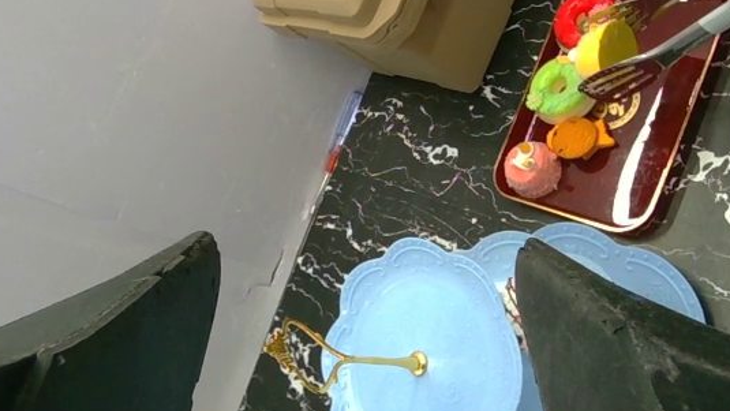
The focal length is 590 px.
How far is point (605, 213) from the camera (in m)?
0.529
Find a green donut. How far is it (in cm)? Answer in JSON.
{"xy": [560, 103], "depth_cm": 56.3}
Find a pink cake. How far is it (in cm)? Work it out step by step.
Pixel: (531, 164)
Edge pixels: (512, 149), (552, 190)
Size in the image = sqrt((552 - 512)^2 + (190 - 149)^2) = 57 px
Real size ≈ 5.5 cm
Depth = focal length * real size / size in the image = 590 * 5.5 / 57 = 56.9 cm
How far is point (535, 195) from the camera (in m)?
0.573
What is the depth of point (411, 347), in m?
0.374
